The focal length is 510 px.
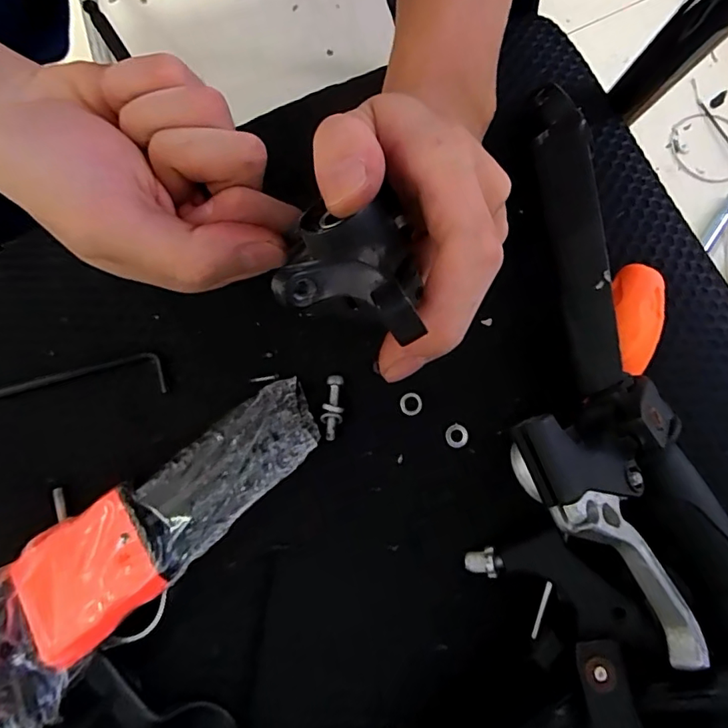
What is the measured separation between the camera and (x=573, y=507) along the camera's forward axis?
0.615 feet

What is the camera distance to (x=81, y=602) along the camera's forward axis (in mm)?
255

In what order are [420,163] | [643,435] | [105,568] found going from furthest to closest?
[105,568]
[643,435]
[420,163]

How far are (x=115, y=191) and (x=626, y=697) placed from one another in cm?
26.4

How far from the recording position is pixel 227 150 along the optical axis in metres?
0.176

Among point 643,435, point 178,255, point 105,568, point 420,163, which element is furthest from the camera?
point 105,568

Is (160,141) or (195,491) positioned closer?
(160,141)

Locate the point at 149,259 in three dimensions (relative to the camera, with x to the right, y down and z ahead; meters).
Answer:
(-0.069, -0.037, 0.174)

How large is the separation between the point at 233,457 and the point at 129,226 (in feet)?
0.458

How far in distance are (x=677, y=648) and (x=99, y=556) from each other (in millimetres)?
242

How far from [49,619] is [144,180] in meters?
0.193

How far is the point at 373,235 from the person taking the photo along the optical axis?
0.144 m

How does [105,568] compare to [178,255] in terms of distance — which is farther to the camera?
[105,568]

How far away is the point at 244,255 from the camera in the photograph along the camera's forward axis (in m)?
0.179

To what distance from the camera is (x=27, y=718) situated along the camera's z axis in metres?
0.240

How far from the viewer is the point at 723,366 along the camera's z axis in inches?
10.32

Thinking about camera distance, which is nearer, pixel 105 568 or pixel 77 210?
pixel 77 210

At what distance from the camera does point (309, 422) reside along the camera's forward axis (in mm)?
283

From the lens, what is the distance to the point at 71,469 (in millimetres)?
298

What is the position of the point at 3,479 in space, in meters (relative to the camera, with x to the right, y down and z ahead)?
(-0.180, 0.052, 0.299)

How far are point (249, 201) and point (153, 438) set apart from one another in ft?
0.523

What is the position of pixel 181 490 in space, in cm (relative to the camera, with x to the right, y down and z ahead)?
(-8.5, 5.6, 27.3)

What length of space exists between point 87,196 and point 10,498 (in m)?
0.199
